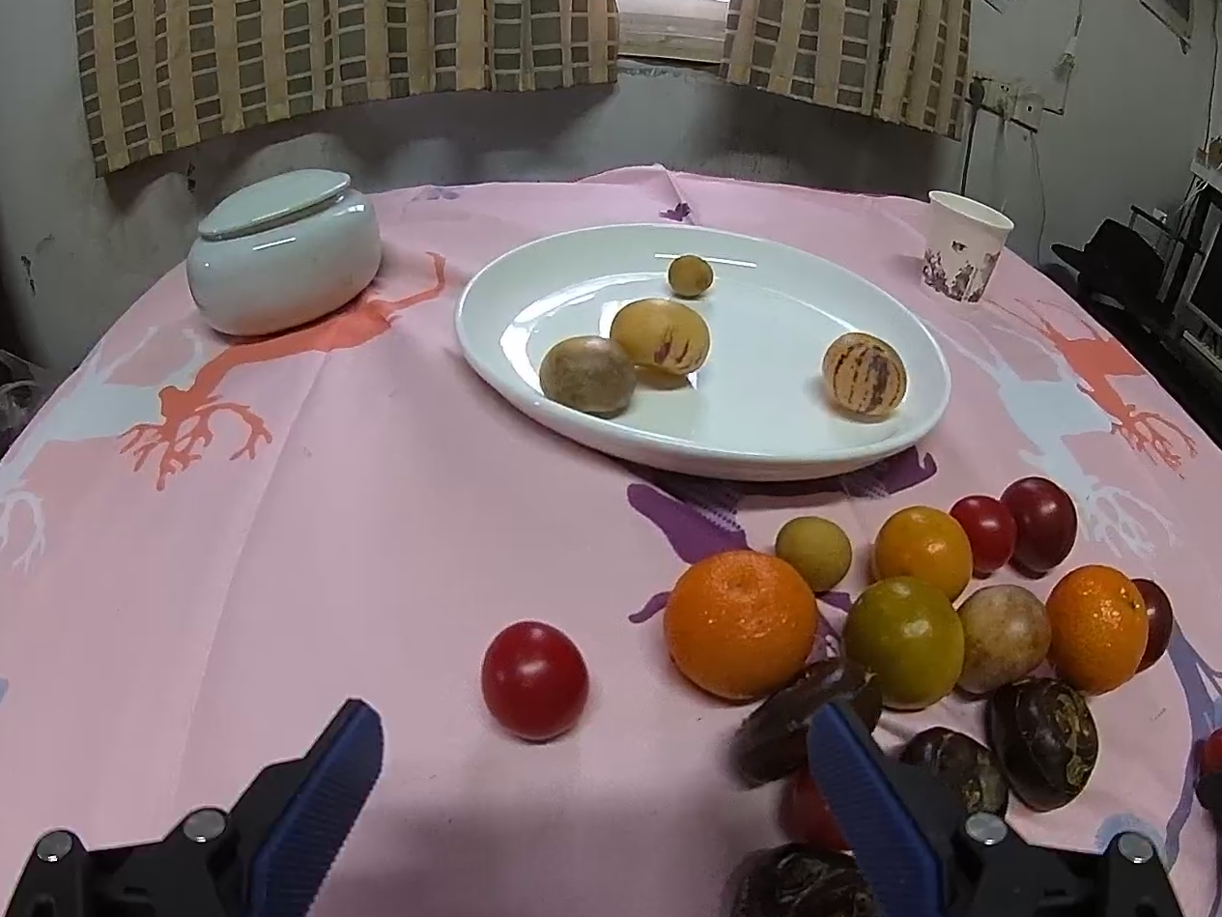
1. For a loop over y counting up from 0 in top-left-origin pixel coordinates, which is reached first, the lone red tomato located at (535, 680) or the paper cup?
the paper cup
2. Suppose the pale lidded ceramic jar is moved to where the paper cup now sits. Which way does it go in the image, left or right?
right
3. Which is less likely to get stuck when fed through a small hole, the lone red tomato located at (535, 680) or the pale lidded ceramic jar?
the lone red tomato
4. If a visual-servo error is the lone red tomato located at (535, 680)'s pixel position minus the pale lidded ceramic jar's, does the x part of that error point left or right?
right
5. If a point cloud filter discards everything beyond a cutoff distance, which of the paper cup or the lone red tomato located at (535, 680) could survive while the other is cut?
the lone red tomato
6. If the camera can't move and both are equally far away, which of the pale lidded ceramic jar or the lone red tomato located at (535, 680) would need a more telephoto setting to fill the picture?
the lone red tomato
